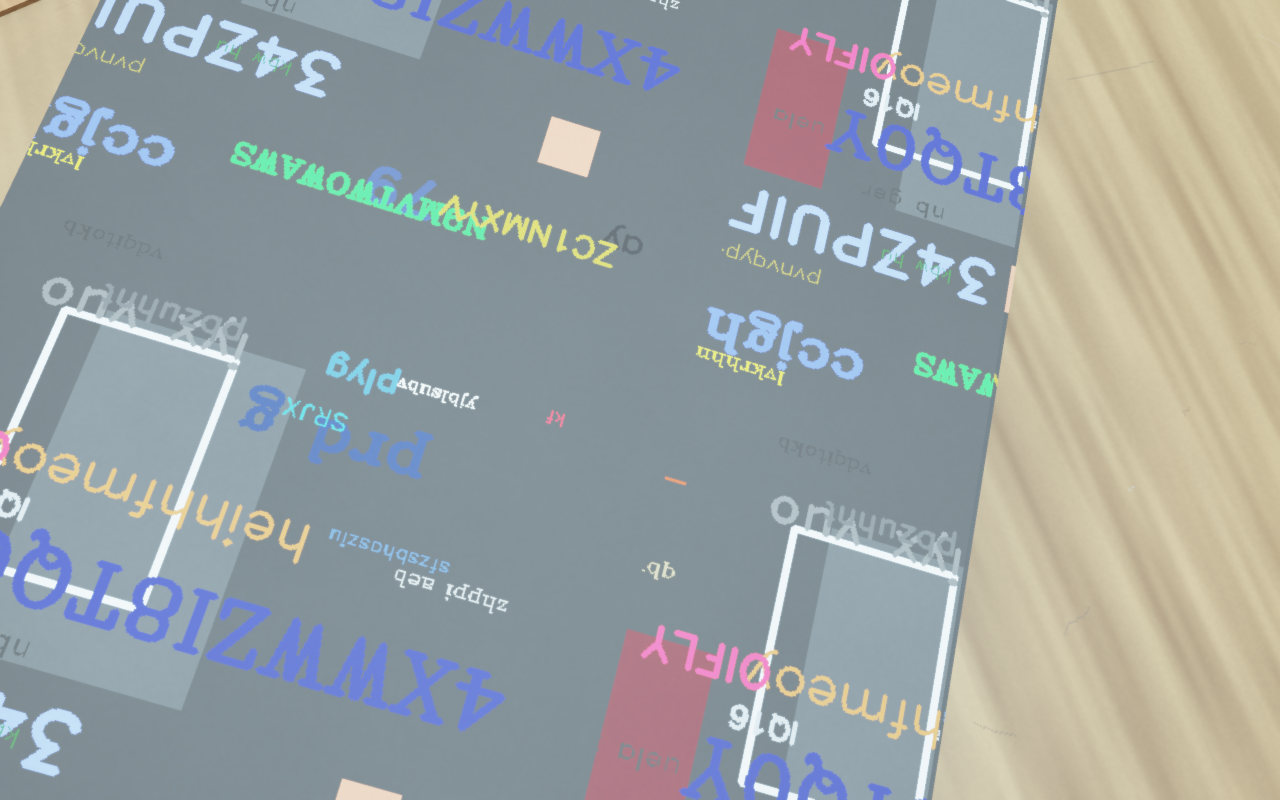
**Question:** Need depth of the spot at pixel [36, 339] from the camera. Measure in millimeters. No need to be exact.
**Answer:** 235 mm

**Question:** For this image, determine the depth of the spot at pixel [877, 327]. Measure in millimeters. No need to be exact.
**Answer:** 262 mm

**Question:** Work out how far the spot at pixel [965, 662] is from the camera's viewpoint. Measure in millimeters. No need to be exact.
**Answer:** 270 mm

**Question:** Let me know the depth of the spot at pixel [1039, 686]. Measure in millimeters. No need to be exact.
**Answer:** 270 mm

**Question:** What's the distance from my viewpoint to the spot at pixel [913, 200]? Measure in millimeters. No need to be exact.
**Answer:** 273 mm

